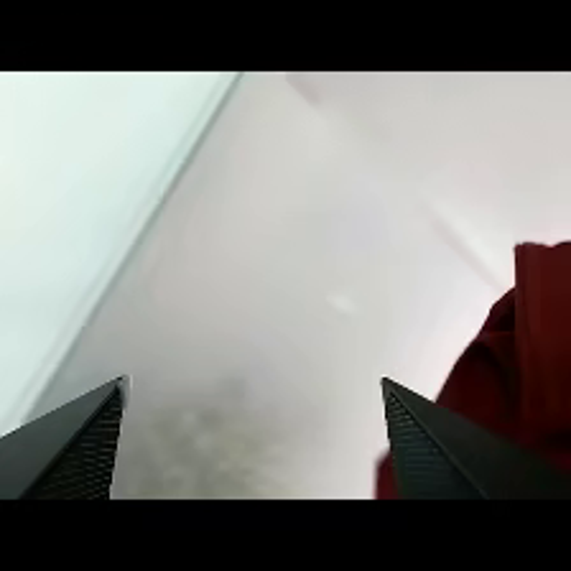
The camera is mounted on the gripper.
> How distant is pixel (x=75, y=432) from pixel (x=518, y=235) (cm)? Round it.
About 26 cm
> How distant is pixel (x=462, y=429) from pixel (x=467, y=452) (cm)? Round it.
About 1 cm
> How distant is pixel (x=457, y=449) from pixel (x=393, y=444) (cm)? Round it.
About 4 cm
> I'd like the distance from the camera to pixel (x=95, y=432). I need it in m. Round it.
About 0.14 m
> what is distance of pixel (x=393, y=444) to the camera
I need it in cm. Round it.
About 16 cm
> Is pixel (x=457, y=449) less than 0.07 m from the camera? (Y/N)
N
